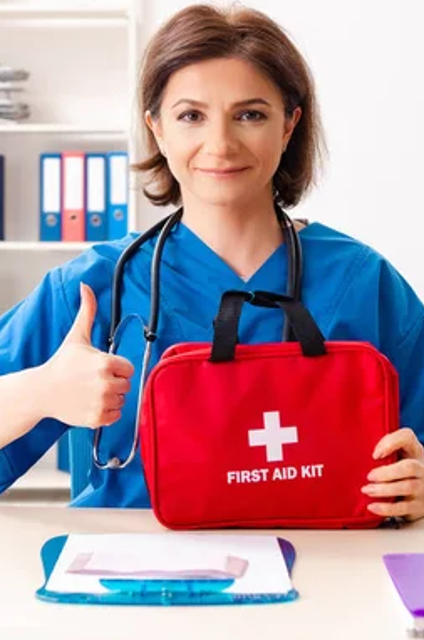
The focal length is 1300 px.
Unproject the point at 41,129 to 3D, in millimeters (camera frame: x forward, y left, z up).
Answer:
(4362, 576, 641)

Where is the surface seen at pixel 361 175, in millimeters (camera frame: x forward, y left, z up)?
(4646, -531, 517)

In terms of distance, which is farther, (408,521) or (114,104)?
(114,104)

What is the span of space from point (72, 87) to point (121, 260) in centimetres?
312

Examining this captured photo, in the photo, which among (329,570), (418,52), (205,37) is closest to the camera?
(329,570)

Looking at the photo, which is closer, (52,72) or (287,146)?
(287,146)

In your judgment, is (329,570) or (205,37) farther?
(205,37)

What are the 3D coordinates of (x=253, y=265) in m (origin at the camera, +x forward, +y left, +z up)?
(1.70, -0.05, 0.07)

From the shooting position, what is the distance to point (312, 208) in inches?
184

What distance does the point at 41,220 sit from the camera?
4429 millimetres

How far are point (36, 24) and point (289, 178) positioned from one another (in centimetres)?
300

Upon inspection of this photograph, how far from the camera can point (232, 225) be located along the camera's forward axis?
1694mm

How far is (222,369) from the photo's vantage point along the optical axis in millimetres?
1419

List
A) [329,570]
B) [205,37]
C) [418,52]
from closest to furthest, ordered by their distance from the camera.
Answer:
[329,570] → [205,37] → [418,52]

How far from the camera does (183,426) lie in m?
1.41

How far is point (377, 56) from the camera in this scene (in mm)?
4616

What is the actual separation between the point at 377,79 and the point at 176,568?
11.9 ft

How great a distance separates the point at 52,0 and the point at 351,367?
3.51 m

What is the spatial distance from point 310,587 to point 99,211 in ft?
10.8

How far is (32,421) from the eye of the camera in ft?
4.87

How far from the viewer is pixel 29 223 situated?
4.70m

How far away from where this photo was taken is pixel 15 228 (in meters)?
4.69

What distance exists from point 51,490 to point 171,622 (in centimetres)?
350
